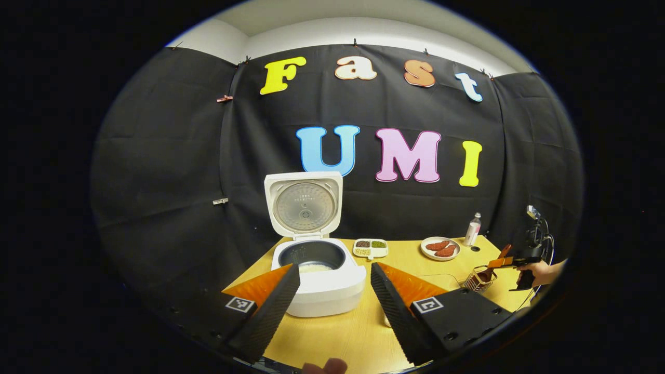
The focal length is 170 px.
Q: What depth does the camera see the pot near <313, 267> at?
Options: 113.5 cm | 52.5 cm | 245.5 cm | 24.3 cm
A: 52.5 cm
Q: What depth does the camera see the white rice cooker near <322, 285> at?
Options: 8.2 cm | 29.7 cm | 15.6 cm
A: 29.7 cm
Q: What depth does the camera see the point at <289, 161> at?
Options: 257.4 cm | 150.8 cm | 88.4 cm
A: 88.4 cm
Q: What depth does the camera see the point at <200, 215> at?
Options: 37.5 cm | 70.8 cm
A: 70.8 cm
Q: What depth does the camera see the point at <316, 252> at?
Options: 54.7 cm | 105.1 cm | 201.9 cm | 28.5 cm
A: 54.7 cm
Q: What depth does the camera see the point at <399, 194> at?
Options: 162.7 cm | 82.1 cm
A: 82.1 cm
